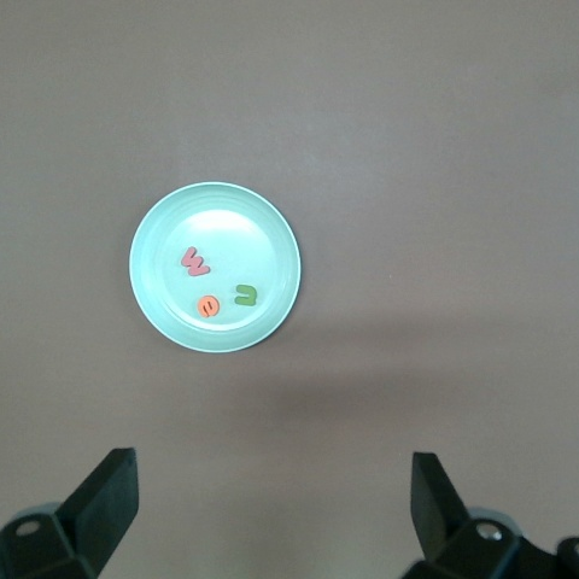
Which side of the fingers is the blue plate at 214,256 on, and how far over?

9.9 centimetres to the left

Depth estimate for the blue plate at 214,256, please.

55.8 centimetres

I'd like to know the vertical offset, gripper frame, from my fingers' line to the blue plate at 214,256.

5.5 centimetres up

